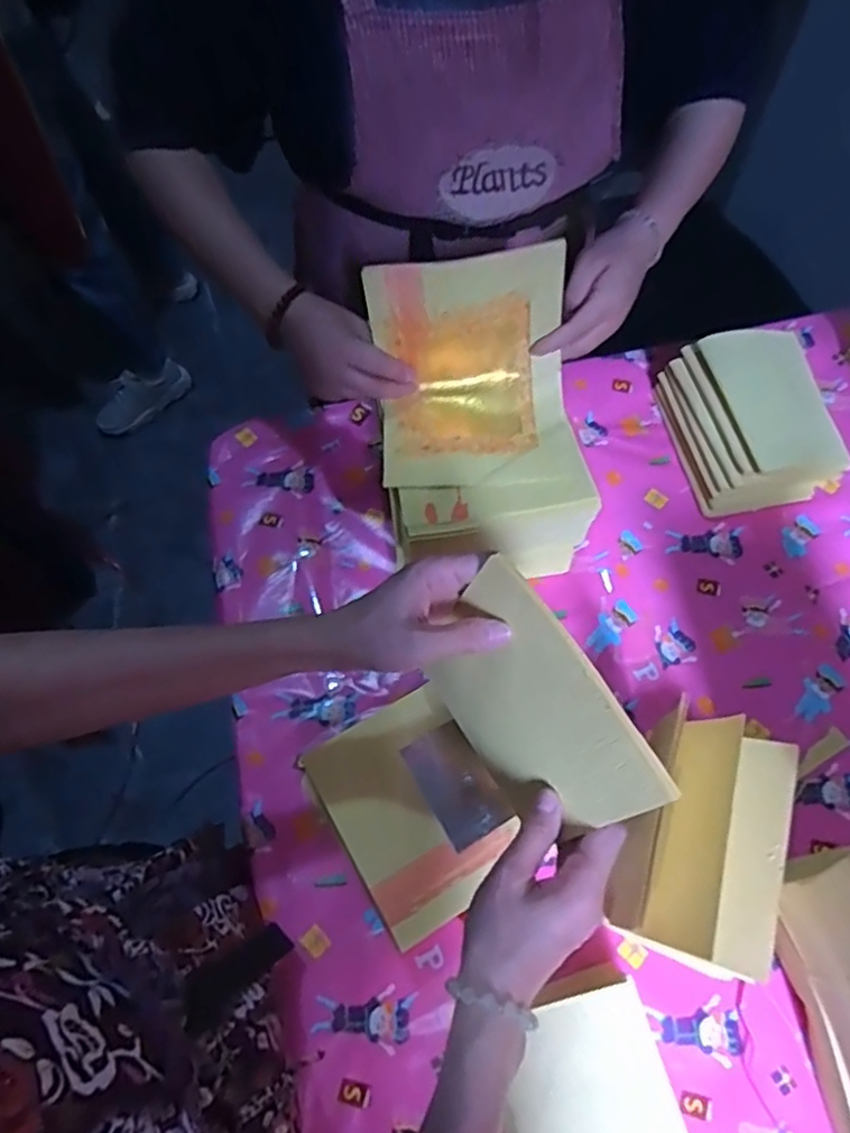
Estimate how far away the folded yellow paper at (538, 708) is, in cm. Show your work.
Opposite edges: (484, 563), (669, 804)
Real size ≈ 19.0 cm
Apparent size = √((669 − 484)² + (804 − 563)²) = 304 px
Focal length ≈ 710 px
Depth = focal length × real size ÷ apparent size = 710 × 19.0 ÷ 304 = 44.4 cm
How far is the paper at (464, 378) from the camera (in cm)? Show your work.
Opposite edges: (462, 258), (462, 486)
Real size ≈ 18.7 cm
Apparent size = 486 − 258 = 228 px
Depth = focal length × real size ÷ apparent size = 710 × 18.7 ÷ 228 = 58.2 cm
